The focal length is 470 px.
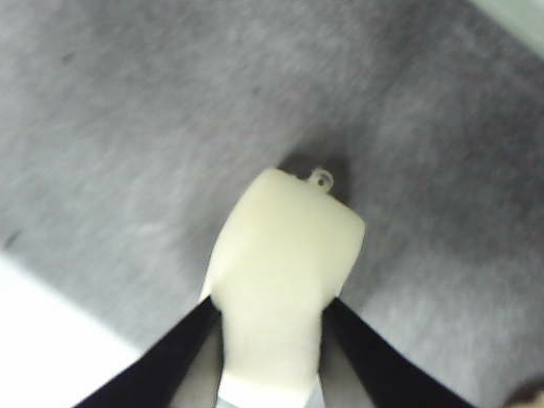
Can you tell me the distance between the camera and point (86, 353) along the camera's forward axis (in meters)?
0.171

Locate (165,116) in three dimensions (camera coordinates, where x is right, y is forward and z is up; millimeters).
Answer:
(-32, 142, 27)

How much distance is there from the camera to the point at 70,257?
16.1cm

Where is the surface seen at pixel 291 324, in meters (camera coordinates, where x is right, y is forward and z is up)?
(0.004, 0.106, -0.027)

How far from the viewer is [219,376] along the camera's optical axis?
0.111m

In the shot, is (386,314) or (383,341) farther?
(386,314)

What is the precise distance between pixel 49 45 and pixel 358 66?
9.3cm

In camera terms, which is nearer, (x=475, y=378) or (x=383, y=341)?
(x=383, y=341)

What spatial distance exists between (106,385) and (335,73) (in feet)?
0.316

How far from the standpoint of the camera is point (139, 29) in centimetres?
13.7

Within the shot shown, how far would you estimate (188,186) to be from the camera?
14.7cm

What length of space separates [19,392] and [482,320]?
168 millimetres

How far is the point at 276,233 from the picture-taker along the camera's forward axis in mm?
108

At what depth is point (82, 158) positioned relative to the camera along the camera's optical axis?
150 millimetres

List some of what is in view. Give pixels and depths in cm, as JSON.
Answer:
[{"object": "pale block", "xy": [281, 276], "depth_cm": 10.6}]

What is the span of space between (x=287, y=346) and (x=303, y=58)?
3.05 inches

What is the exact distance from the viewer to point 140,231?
15.4cm

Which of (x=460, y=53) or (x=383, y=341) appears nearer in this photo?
(x=383, y=341)
